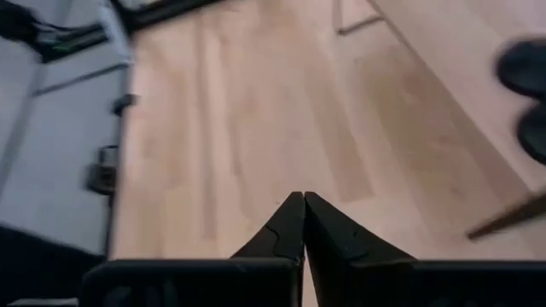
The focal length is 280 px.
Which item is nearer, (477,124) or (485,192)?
(477,124)

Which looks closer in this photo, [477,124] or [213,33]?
[477,124]

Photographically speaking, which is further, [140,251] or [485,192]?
[140,251]

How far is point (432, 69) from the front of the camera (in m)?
0.287

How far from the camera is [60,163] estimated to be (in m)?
1.730

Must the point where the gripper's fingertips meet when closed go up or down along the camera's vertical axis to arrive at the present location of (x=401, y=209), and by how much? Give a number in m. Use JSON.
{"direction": "down", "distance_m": 0.054}

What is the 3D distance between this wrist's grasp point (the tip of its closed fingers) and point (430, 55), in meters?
0.274

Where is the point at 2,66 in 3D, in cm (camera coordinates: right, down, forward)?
(-248.5, -81.1, 250.7)

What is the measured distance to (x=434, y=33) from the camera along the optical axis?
0.306 metres

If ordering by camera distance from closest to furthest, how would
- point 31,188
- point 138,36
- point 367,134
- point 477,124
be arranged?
1. point 477,124
2. point 367,134
3. point 138,36
4. point 31,188

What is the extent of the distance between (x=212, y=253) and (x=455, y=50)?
1.319 ft

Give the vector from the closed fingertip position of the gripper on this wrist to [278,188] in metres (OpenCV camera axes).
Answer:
(-0.005, 0.032, 0.321)

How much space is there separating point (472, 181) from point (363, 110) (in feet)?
0.597

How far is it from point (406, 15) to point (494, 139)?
0.180 metres

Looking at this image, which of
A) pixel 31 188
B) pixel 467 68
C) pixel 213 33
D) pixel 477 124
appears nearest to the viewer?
pixel 477 124

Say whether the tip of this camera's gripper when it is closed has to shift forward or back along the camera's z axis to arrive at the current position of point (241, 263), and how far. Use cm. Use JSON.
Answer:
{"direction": "back", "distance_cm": 7.4}

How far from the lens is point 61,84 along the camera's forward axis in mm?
2131

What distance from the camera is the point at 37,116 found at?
6.675 feet

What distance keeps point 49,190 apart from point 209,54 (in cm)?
163.9

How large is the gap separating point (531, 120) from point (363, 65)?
0.300 meters

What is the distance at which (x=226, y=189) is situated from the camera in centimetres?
45.2

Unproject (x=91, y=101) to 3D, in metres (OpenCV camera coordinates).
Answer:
(-1.301, -0.382, 1.942)

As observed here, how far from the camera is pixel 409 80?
0.455 m

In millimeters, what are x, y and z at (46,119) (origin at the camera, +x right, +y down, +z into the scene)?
(-1661, -261, 1987)

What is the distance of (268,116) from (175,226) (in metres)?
0.242

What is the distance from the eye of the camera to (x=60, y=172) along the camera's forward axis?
1.687 metres

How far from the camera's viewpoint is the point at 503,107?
250mm
